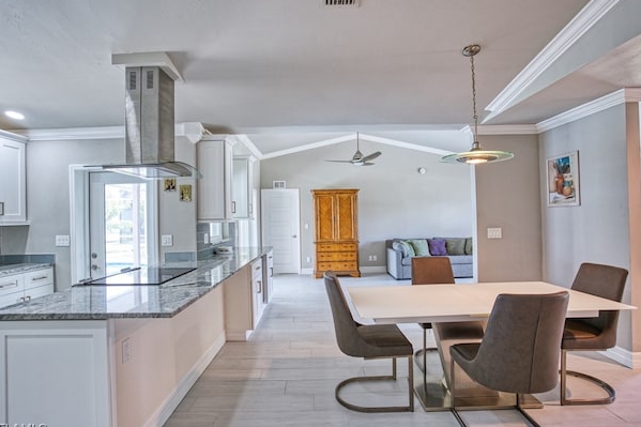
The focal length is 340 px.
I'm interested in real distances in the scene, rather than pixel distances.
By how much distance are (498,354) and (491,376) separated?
0.44 feet

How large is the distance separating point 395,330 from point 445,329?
45 cm

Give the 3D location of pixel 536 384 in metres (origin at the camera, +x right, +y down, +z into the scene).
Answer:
(1.16, 0.92, 1.81)

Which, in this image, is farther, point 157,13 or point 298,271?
point 298,271

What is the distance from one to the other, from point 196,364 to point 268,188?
18.1 feet

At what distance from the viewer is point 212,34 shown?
77.6 inches

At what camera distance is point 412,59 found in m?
2.34

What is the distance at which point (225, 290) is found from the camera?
12.2 ft

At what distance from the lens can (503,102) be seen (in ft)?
10.5

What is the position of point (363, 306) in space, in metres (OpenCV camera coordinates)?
(0.28, 0.62, 2.24)

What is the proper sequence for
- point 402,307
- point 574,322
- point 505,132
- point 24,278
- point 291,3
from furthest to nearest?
point 505,132
point 24,278
point 574,322
point 402,307
point 291,3

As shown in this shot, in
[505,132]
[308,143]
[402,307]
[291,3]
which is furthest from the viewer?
[308,143]

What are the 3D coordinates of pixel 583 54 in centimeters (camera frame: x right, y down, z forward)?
(169, -102, 218)

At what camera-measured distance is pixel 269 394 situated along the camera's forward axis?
2.54m

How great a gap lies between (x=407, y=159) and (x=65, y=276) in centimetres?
682

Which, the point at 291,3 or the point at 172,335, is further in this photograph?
the point at 172,335

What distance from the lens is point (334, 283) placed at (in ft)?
7.22

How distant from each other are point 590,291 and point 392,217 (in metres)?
5.43

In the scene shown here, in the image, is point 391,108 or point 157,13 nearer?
point 157,13

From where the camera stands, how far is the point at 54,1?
1.65 meters

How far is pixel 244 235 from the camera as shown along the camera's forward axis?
6.35 m

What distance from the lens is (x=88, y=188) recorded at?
388cm

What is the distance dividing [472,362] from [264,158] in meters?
6.76
